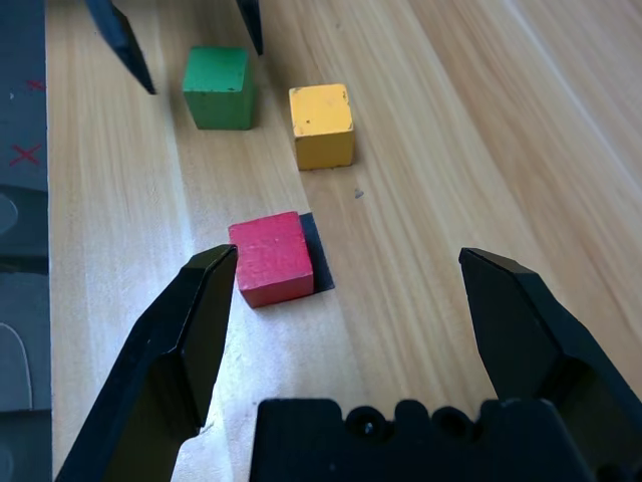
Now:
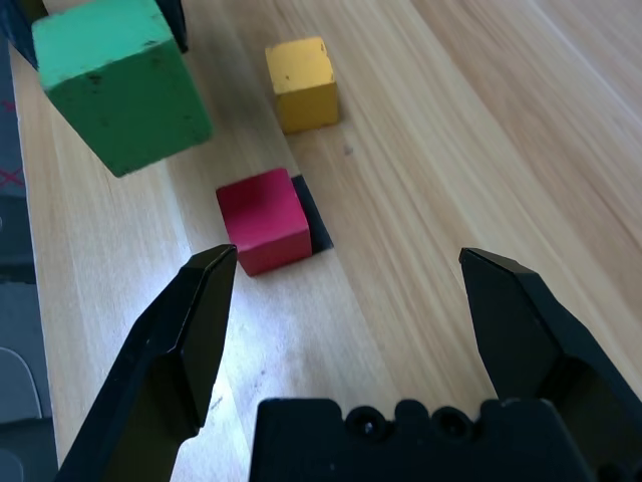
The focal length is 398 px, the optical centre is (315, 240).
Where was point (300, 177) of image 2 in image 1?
[310, 214]
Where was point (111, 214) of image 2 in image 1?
[127, 231]
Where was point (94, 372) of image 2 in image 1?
[96, 384]
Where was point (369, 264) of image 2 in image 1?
[366, 309]
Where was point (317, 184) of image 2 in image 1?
[325, 223]
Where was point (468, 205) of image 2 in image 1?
hidden
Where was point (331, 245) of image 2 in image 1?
[332, 285]
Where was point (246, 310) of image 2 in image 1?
[244, 341]
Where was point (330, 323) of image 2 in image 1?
[323, 363]
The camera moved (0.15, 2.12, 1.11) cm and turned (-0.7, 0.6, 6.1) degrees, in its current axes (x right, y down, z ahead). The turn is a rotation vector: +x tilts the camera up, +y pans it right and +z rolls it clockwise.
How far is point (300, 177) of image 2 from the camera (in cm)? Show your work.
Same point in image 1: (310, 214)
Lens distortion: small
Without the rotation = (310, 214) rotated by (0.7, -0.6, -6.1) degrees = (303, 210)
Disparity in y = 210 - 177 = 33 px
Pixels from centre = 210 - 240 = -30 px
Depth = (focal length * move down - pixels from centre * move ahead) / disparity = (398 * 2.12 - (-30) * 1.11) / 33 = (843.76 - (-33.3)) / 33 = 877.06 / 33 = 26.6 cm
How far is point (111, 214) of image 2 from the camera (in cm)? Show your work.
Same point in image 1: (127, 231)
Lens distortion: small
Without the rotation = (127, 231) rotated by (0.7, -0.6, -6.1) degrees = (122, 246)
Disparity in y = 246 - 214 = 32 px
Pixels from centre = 246 - 240 = 6 px
Depth = (focal length * move down - pixels from centre * move ahead) / disparity = (398 * 2.12 - 6 * 1.11) / 32 = (843.76 - 6.66) / 32 = 837.1 / 32 = 26.2 cm
